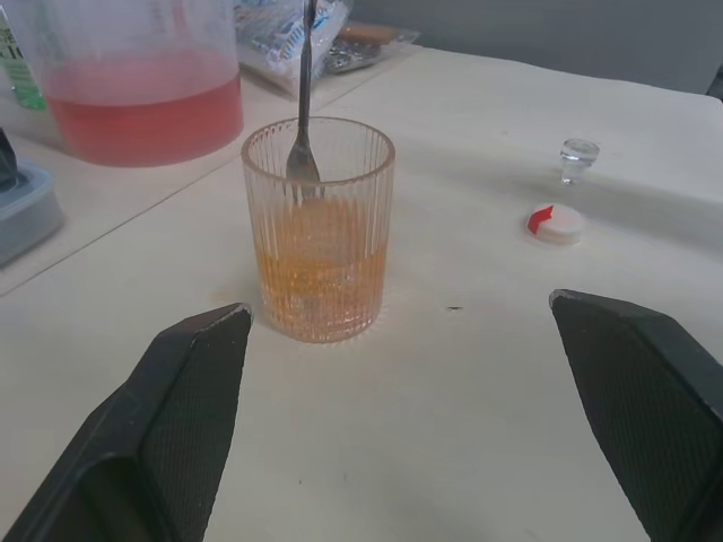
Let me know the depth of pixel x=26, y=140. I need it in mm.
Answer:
About 402 mm.
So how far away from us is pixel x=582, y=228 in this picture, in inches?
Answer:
I'd estimate 12.0 in.
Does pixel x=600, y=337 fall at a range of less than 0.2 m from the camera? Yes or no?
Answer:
yes
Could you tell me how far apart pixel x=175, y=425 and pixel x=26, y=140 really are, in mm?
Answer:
It comes to 462 mm.
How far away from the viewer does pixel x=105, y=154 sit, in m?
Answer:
Depth: 0.361 m.
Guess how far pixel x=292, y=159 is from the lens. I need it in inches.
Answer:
Around 8.9 in.
